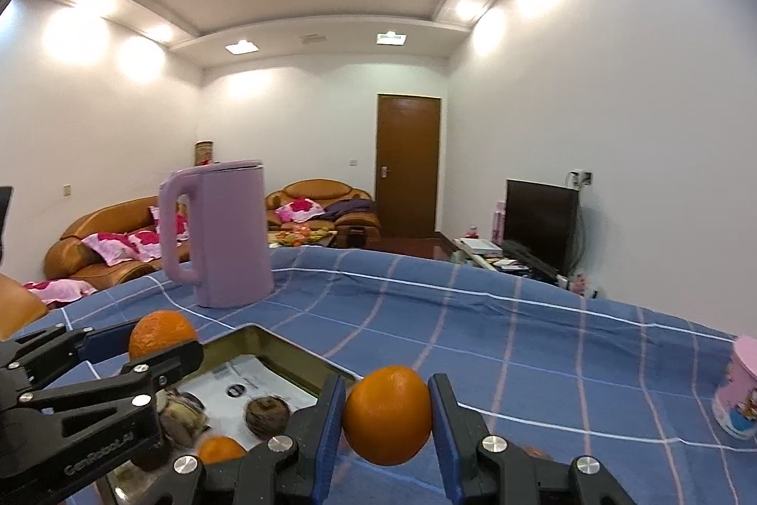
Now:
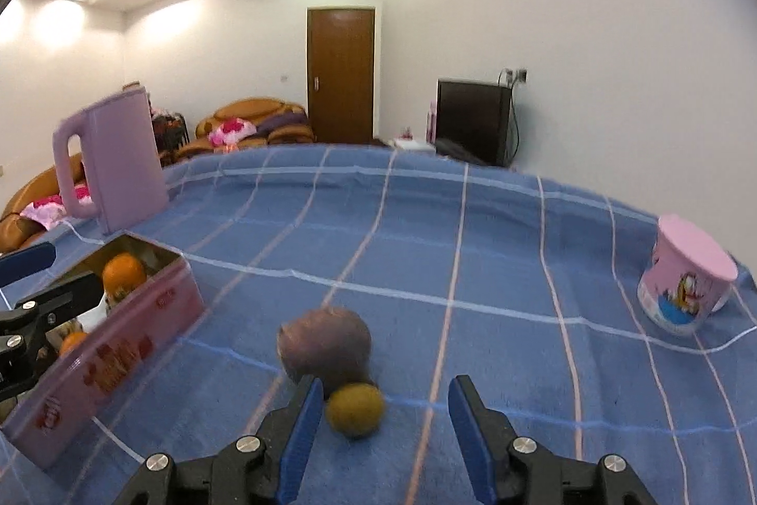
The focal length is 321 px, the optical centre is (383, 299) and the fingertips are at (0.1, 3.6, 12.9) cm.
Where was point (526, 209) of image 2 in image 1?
[629, 338]
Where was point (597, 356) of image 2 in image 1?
[690, 466]
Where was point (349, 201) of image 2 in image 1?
[482, 326]
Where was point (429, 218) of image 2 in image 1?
[551, 347]
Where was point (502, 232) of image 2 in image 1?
[609, 361]
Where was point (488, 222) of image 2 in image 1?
[597, 351]
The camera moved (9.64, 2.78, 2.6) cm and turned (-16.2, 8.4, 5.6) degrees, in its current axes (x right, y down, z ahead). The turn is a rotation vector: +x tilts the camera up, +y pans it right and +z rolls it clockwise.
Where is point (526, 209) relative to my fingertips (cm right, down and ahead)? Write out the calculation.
Match in image 1: (629, 338)
Lens distortion: too large to triangulate
Depth by eye ≈ 30.8 cm
Right of the camera ≈ 15.3 cm
Down from the camera ≈ -9.7 cm
From the fingertips = (right, down, depth) - fingertips = (15.3, -9.7, 30.8) - (0.1, 3.6, 12.9) = (15.2, -13.3, 17.9) cm
Would closing now pinch that exact spot? no
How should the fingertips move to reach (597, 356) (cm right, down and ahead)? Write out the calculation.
Match in image 1: (690, 466)
Lens distortion: too large to triangulate
Depth by eye ≈ 18.5 cm
Right of the camera ≈ 15.0 cm
Down from the camera ≈ 4.0 cm
From the fingertips = (right, down, depth) - fingertips = (15.0, 4.0, 18.5) - (0.1, 3.6, 12.9) = (14.9, 0.4, 5.6) cm
Would closing now pinch that exact spot? no
